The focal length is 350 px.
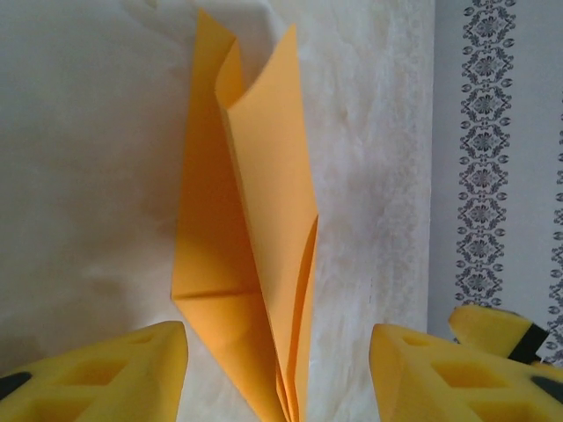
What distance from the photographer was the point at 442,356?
73 millimetres

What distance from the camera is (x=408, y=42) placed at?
1.242ft

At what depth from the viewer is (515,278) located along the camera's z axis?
1.840 feet

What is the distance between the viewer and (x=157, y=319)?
0.10m

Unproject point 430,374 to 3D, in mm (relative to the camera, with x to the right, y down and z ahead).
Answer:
(30, 31, 66)

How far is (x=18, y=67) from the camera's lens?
0.07 meters

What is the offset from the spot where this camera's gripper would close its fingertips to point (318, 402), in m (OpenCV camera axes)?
(0.025, 0.080, 0.114)

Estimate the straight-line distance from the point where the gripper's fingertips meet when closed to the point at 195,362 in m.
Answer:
0.04

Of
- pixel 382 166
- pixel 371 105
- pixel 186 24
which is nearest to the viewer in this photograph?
pixel 186 24

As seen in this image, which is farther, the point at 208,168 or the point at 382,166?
the point at 382,166

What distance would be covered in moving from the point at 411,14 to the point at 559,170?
0.34 m

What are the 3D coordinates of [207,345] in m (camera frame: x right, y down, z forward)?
(-0.024, 0.046, 0.122)

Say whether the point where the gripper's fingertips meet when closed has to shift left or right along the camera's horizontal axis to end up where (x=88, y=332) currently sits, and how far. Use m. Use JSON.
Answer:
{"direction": "left", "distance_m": 0.048}

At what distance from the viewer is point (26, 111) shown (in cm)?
7.2

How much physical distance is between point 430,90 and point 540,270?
33.4cm

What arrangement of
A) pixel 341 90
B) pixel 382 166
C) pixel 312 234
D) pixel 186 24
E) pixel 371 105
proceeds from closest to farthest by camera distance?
pixel 186 24 → pixel 312 234 → pixel 341 90 → pixel 371 105 → pixel 382 166

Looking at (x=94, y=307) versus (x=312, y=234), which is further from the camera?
(x=312, y=234)

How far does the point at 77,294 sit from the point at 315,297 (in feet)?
0.45

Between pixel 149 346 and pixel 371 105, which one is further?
pixel 371 105

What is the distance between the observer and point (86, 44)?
8.2cm

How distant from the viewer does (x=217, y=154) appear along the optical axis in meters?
0.12

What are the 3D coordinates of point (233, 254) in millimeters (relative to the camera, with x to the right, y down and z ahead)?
(-16, 16, 133)

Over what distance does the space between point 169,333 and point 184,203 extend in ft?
0.14

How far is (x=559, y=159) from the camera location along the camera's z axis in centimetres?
51.5

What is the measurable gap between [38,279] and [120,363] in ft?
0.09

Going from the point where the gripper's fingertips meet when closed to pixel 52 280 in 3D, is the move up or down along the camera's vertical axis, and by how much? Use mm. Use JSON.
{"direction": "up", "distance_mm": 19}

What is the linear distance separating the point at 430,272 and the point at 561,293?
18.9 cm
